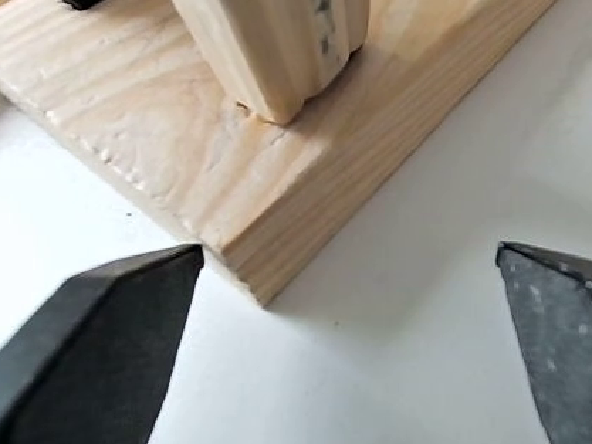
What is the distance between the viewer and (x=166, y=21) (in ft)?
0.480

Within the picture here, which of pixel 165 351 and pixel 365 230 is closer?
pixel 165 351

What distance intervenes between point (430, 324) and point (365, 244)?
0.093ft

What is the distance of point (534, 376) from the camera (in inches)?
3.02

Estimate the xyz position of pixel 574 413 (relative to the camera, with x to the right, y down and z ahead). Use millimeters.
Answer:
(44, 30, 63)

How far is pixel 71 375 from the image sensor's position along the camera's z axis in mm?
61

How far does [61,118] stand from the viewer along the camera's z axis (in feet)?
0.419

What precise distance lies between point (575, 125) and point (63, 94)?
0.499 feet

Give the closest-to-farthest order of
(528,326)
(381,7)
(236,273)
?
(528,326) → (236,273) → (381,7)

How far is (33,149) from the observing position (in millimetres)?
174

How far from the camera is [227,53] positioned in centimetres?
9.6

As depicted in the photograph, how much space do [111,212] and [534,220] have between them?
0.128 metres

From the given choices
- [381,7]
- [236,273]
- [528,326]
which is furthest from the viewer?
[381,7]

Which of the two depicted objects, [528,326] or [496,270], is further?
[496,270]

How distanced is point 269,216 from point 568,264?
0.061 meters

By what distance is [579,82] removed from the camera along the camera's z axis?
130 millimetres

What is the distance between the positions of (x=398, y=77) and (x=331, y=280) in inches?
2.21

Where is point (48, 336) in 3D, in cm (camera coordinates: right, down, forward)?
(-3.3, 1.5, 6.2)

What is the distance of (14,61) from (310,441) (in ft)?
0.503

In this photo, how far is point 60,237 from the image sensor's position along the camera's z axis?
0.480 feet

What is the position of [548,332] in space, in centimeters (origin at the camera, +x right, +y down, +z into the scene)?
(4.4, 2.0, 7.1)

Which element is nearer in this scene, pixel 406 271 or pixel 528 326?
pixel 528 326

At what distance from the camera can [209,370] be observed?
11.1cm
